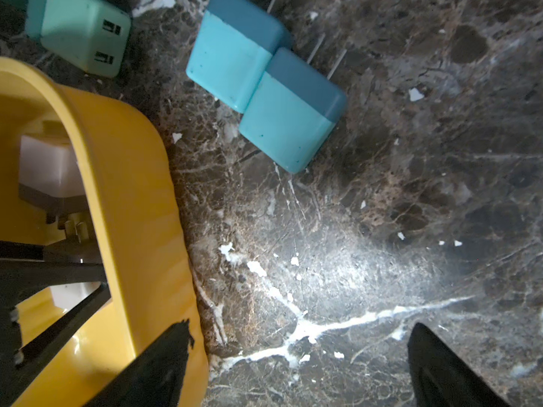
the shiny yellow plastic tray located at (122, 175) approach depth from fingertips: 5 cm
lateral and vertical TCP move to the shiny yellow plastic tray: 8 cm to the left / 4 cm up
hand-frame displacement to the light blue plugs: 3 cm to the left / 8 cm up / 8 cm forward
